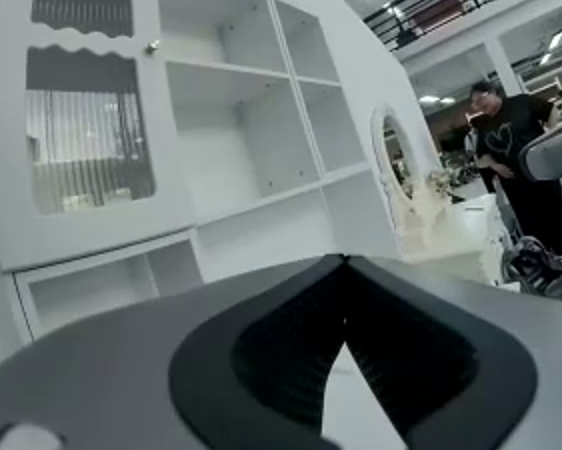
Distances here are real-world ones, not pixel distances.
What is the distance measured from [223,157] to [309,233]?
409 millimetres

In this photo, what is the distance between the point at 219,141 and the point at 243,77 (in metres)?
0.229

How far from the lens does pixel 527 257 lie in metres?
1.777

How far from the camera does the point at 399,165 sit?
1.932 m

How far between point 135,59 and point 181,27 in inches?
18.10

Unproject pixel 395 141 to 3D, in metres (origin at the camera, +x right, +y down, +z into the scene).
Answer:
(0.779, -0.548, 1.917)

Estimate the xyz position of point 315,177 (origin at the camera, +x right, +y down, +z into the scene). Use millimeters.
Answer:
(90, -127, 813)

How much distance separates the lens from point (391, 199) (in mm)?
1564

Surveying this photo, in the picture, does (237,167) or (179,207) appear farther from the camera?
(237,167)

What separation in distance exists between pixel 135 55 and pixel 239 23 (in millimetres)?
536

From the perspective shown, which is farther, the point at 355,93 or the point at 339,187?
the point at 355,93

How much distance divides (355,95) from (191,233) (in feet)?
4.474

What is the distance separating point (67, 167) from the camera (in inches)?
15.45

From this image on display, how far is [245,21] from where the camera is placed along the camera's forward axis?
32.12 inches

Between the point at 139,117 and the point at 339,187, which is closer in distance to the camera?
the point at 139,117

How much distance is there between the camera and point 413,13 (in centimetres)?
358.3

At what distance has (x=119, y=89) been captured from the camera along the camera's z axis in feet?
1.454

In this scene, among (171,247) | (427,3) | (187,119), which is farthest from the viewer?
(427,3)

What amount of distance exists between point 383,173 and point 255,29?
3.444ft

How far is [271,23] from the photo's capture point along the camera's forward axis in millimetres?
756

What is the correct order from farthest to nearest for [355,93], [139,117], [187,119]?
[355,93] → [187,119] → [139,117]

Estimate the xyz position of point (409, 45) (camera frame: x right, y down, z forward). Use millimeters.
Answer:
(1830, -2523, 3524)

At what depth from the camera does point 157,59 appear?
486mm
